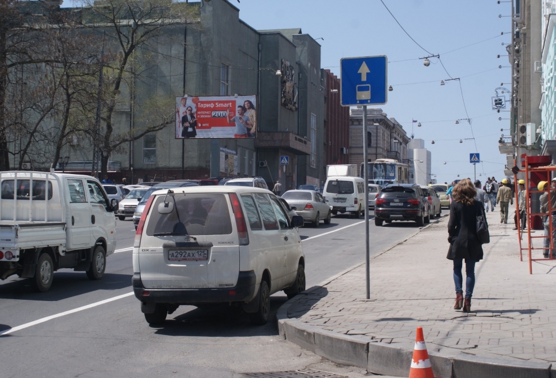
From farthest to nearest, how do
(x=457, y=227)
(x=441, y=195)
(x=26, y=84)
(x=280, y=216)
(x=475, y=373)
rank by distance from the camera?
1. (x=441, y=195)
2. (x=26, y=84)
3. (x=280, y=216)
4. (x=457, y=227)
5. (x=475, y=373)

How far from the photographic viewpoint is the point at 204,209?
8.16 metres

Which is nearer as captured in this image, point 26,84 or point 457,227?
point 457,227

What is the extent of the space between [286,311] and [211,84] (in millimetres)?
41096

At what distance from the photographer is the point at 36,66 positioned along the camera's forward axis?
88.9 ft

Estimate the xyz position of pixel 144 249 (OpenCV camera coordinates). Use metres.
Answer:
(-1.63, 0.73, 8.18)

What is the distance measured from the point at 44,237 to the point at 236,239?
14.3ft

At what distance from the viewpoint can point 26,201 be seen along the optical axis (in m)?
11.9

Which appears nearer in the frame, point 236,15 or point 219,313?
point 219,313

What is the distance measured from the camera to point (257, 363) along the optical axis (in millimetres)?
6685

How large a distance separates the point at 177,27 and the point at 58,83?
68.6ft

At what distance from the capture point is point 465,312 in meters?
8.02

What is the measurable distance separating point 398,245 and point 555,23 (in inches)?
324

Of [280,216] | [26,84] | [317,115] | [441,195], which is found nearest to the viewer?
[280,216]

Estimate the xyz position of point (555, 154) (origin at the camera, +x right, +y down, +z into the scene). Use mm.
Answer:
(7925, -995, 19271)

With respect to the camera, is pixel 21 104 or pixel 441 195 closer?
pixel 21 104

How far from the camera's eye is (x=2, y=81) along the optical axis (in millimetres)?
25262

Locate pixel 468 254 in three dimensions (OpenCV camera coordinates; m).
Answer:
(2.29, 0.78, 8.09)

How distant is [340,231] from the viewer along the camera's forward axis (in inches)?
1017

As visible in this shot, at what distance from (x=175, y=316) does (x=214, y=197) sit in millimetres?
2060

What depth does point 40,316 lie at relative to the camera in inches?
356

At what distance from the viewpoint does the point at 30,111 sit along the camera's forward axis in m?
29.7

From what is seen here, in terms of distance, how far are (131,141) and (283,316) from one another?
37.2 metres
